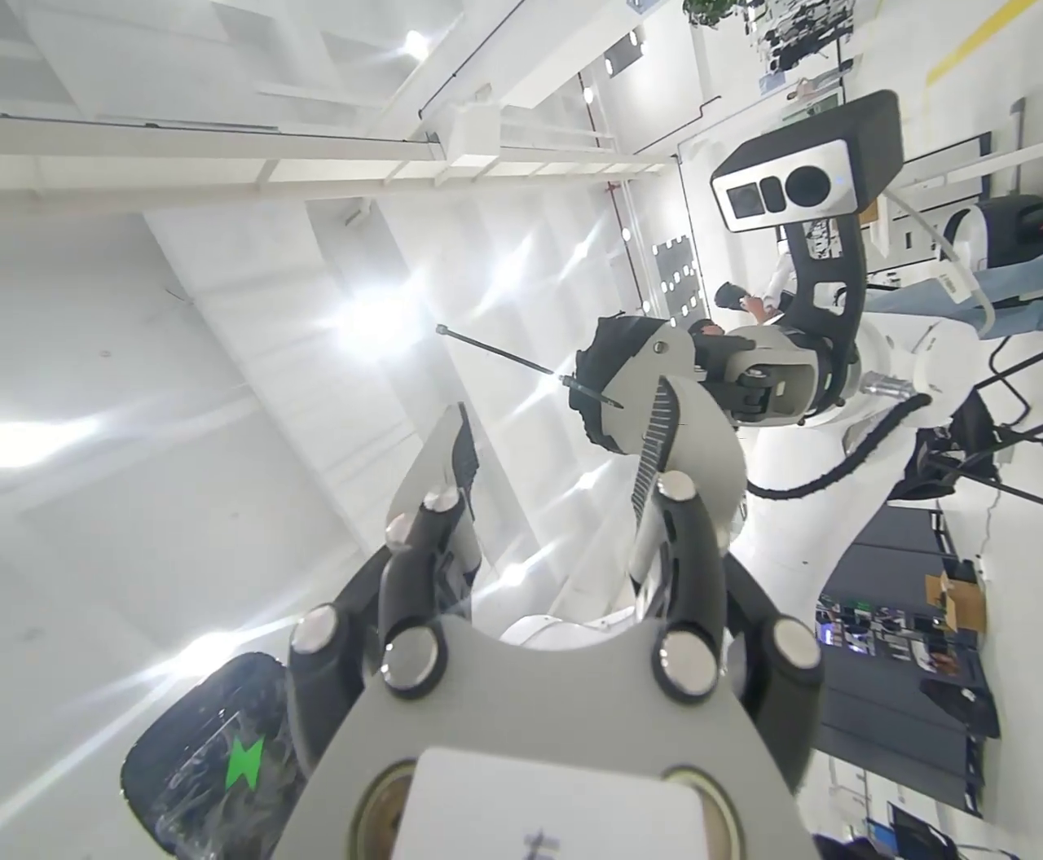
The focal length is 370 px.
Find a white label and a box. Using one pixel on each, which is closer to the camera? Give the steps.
White label: at (473, 805), depth ≈ 4.5 cm
Box: at (961, 601), depth ≈ 316.8 cm
Depths: 4.5 < 316.8
Closer: white label
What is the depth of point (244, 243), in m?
3.73
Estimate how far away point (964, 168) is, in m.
1.69
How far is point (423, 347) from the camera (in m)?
4.78
